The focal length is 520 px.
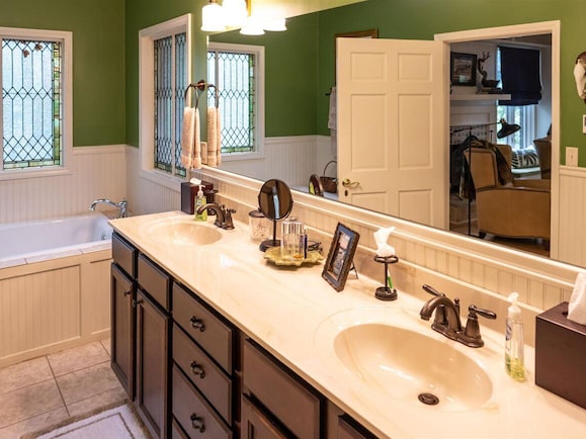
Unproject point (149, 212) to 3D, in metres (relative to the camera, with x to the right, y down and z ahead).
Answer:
(-1.14, -0.05, 4.12)

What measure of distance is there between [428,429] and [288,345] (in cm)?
44

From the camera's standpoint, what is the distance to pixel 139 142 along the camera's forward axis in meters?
4.22

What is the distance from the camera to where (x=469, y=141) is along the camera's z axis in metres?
1.51

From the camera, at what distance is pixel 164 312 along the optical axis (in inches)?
79.5

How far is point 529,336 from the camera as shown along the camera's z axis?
1.31 meters

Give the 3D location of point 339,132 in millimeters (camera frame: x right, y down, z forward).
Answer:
(179, -336, 1975)

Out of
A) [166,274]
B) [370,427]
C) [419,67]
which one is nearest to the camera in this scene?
[370,427]

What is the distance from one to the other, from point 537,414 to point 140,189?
3798 mm

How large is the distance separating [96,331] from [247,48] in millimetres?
2091

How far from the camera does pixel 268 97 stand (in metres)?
2.54

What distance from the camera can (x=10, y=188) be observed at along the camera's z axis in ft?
13.6

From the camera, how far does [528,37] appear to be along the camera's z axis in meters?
1.29

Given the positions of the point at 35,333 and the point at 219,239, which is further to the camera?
the point at 35,333

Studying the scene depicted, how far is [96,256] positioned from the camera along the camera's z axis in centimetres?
337

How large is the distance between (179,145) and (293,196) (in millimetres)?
1637

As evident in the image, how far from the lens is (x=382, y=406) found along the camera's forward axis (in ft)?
3.42

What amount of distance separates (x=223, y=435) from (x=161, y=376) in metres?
0.54

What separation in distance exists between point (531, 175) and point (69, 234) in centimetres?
390

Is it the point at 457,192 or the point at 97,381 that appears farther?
the point at 97,381

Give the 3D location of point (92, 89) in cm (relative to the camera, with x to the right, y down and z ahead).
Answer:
(-169, -110, 439)

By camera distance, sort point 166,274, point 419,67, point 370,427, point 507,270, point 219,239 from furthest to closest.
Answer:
1. point 219,239
2. point 166,274
3. point 419,67
4. point 507,270
5. point 370,427

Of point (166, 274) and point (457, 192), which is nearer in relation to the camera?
point (457, 192)
